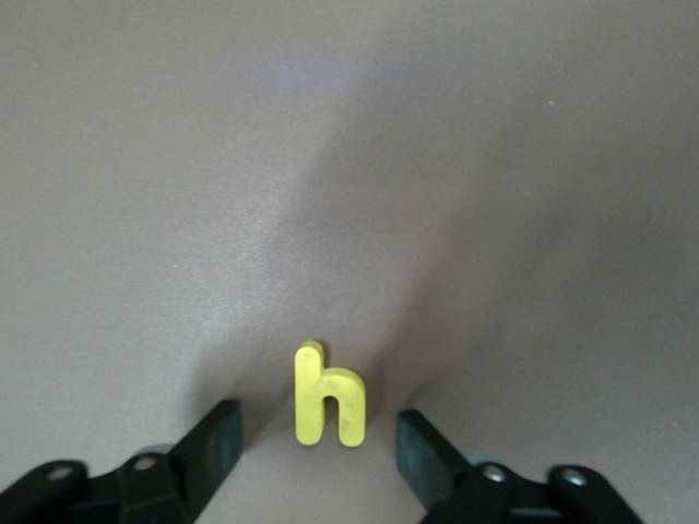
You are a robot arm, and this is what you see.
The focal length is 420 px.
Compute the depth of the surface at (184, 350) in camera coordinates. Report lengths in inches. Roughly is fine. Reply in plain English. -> Looks like 6 inches.
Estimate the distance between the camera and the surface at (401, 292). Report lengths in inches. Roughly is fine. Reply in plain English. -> Looks like 6 inches.
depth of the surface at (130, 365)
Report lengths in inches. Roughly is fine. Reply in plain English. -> Roughly 6 inches from the viewpoint.
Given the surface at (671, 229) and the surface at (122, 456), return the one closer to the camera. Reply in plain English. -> The surface at (671, 229) is closer.
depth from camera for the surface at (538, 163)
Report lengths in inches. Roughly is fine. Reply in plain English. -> Close to 5 inches.
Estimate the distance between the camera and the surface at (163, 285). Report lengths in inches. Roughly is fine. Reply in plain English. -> 6 inches from the camera.
